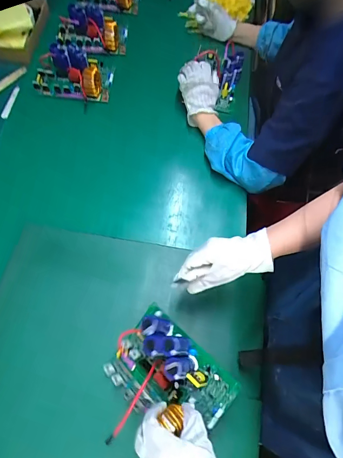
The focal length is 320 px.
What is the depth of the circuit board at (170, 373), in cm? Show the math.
Opposite edges: (154, 304), (106, 443)
Physical size ≈ 22.4 cm
Apparent size = √((154 - 106)² + (443 - 304)²) = 147 px
Depth = focal length × physical size / apparent size = 320 × 22.4 / 147 = 48.8 cm
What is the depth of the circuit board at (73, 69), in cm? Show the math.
Opposite edges: (37, 69), (113, 79)
Physical size ≈ 20.1 cm
Apparent size = √((113 - 37)² + (79 - 69)²) = 77 px
Depth = focal length × physical size / apparent size = 320 × 20.1 / 77 = 83.5 cm
